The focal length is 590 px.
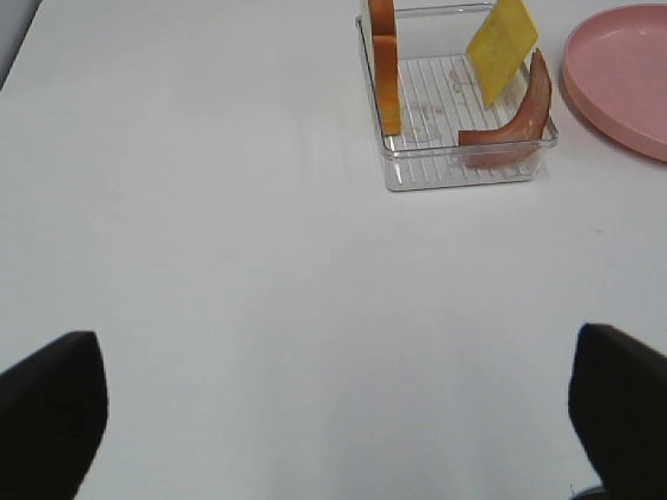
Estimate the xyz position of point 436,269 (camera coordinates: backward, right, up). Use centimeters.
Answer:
(-42.8, 7.5, -1.4)

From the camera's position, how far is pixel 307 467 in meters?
0.349

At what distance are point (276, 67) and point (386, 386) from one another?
34.4 cm

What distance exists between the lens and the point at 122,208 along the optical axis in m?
0.468

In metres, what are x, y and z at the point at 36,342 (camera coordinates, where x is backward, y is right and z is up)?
(-0.401, -0.198, -0.061)

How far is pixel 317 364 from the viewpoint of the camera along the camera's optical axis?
1.268ft

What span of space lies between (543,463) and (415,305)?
0.404 ft

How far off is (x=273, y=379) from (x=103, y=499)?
114mm

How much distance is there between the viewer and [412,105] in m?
0.537

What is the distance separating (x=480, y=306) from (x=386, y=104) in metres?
0.181

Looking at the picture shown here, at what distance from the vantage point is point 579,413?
120mm

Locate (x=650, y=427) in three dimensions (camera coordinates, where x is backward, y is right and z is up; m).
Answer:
(-0.097, 0.051, -0.028)

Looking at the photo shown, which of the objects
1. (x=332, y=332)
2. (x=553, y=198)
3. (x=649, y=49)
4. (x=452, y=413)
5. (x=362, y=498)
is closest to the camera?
(x=362, y=498)

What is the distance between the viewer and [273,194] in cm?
47.5

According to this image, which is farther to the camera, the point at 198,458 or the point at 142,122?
the point at 142,122

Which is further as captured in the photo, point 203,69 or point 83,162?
point 203,69

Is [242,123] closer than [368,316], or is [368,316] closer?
[368,316]

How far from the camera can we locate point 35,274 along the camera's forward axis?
1.420ft

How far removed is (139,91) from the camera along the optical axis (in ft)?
1.822

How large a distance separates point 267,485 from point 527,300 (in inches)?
8.23

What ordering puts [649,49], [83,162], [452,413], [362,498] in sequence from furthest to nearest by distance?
[649,49] > [83,162] > [452,413] > [362,498]

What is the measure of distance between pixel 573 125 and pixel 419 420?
30.8 centimetres

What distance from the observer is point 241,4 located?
64.2cm
